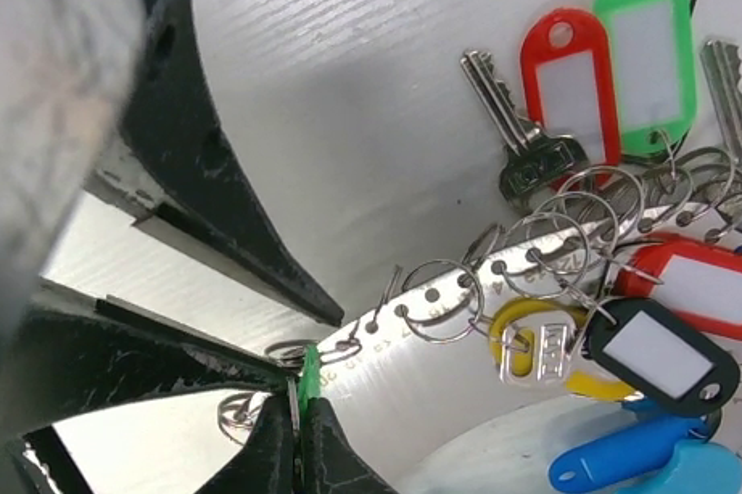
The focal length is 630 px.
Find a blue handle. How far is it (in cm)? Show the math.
Position in the image: (636, 449)
Edges: (549, 480), (706, 425)
Size in the image = √((706 − 549)² + (480 − 425)²) = 166 px
True size ≈ 4.9 cm
Distance = focal length × true size ÷ size in the image = 630 × 4.9 ÷ 166 = 18.6 cm
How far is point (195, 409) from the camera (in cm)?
23.7
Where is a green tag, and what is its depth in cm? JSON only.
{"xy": [643, 10], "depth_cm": 16.0}
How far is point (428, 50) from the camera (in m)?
0.176
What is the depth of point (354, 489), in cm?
9.0
